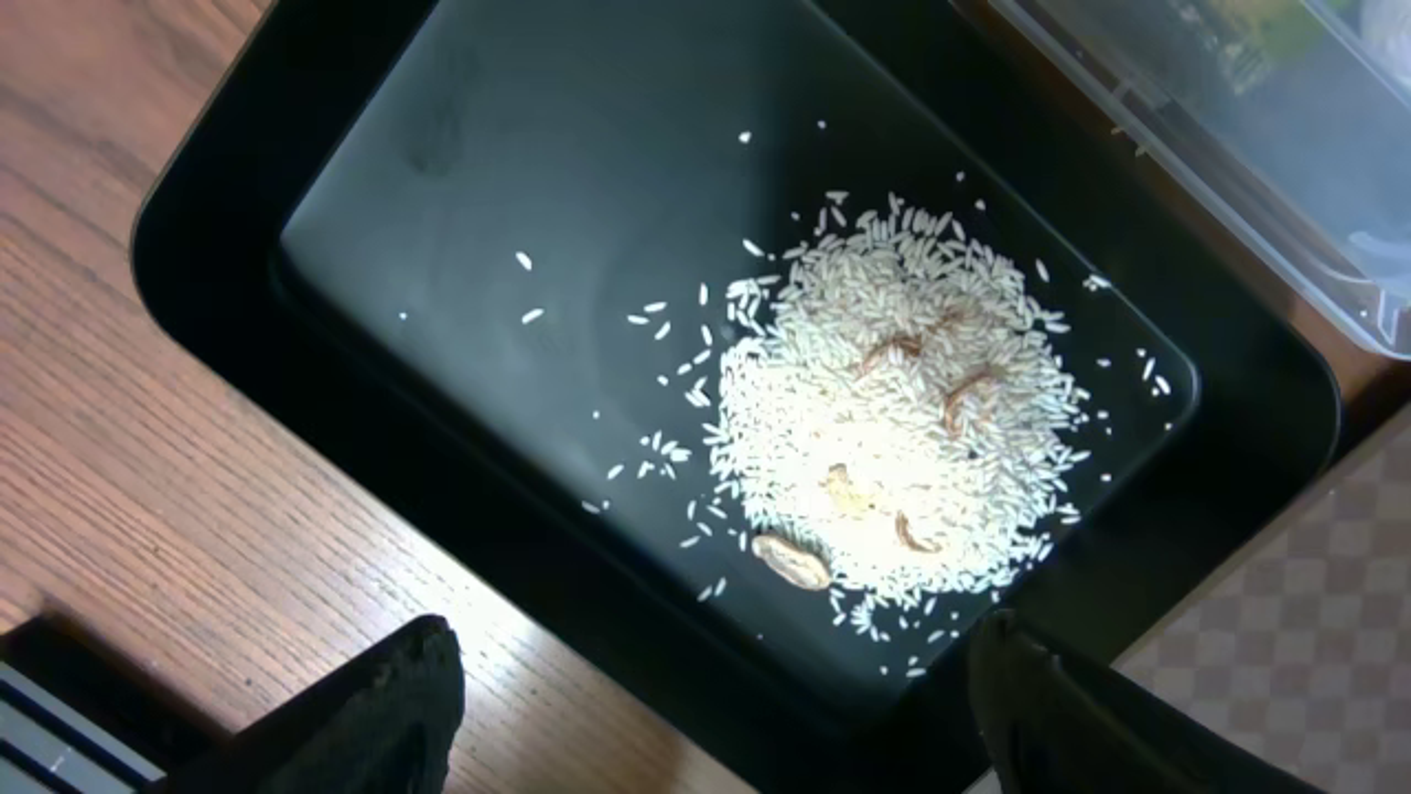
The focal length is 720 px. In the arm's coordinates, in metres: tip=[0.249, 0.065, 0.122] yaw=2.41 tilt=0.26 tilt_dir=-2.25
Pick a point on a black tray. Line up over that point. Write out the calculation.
Black tray: pixel (397, 199)
Going straight down, the gripper lands at: (714, 427)
Error right in the image ≈ -0.095 m
Error up in the image ≈ 0.068 m
Image right, in the arm's axes = (cos(yaw), sin(yaw)) = (cos(2.41), sin(2.41)) = (-0.744, 0.668)
Image up, in the arm's axes = (-sin(yaw), cos(yaw)) = (-0.668, -0.744)
Move = error right × image right + error up × image up = -0.095 × (-0.744, 0.668) + 0.068 × (-0.668, -0.744) = (0.025, -0.114) m
Target = tip + move = (0.249, 0.065) + (0.025, -0.114) = (0.274, -0.049) m
Distance to move = √(0.025² + (-0.114)²) = 0.117 m
Lined up before moving (within 0.02 m)? 0.117 ≥ 0.02, so no
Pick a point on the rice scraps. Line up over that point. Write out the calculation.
Rice scraps: pixel (896, 420)
Going straight down, the gripper lands at: (714, 427)
Error right in the image ≈ 0.055 m
Error up in the image ≈ 0.005 m
Image right, in the arm's axes = (cos(yaw), sin(yaw)) = (cos(2.41), sin(2.41)) = (-0.744, 0.668)
Image up, in the arm's axes = (-sin(yaw), cos(yaw)) = (-0.668, -0.744)
Move = error right × image right + error up × image up = 0.055 × (-0.744, 0.668) + 0.005 × (-0.668, -0.744) = (-0.044, 0.033) m
Target = tip + move = (0.249, 0.065) + (-0.044, 0.033) = (0.205, 0.098) m
Distance to move = √((-0.044)² + 0.033²) = 0.055 m
Lined up before moving (within 0.02 m)? 0.055 ≥ 0.02, so no
